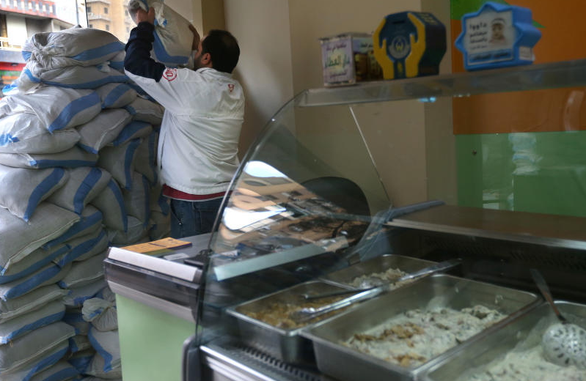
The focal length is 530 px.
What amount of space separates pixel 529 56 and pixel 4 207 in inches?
90.9

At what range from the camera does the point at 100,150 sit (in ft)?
9.14

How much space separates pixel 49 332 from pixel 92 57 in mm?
1363

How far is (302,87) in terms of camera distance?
2.90m

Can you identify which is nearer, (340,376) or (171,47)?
(340,376)

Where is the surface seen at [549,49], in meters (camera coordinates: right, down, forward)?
(1.01, -0.56, 2.07)

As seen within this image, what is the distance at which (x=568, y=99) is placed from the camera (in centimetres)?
110

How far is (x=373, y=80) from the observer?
120cm

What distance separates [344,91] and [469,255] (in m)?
0.51

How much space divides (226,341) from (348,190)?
56cm

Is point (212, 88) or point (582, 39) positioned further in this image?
point (212, 88)

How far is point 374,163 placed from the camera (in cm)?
152

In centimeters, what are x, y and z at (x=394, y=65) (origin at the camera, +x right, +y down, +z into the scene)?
(22, -28, 117)

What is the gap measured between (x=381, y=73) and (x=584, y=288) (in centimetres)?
63

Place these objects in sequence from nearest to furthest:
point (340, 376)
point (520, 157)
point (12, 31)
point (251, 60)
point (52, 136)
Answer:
1. point (340, 376)
2. point (520, 157)
3. point (52, 136)
4. point (251, 60)
5. point (12, 31)

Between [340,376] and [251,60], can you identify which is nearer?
[340,376]

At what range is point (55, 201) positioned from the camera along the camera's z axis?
2540 millimetres

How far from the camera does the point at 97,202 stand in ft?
8.92

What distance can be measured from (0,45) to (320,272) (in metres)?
4.05

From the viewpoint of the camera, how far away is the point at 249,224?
1.30 m

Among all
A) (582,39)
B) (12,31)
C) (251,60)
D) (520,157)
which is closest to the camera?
(520,157)

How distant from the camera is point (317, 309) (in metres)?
1.14

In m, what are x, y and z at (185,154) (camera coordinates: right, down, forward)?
(-0.53, -0.18, 2.62)
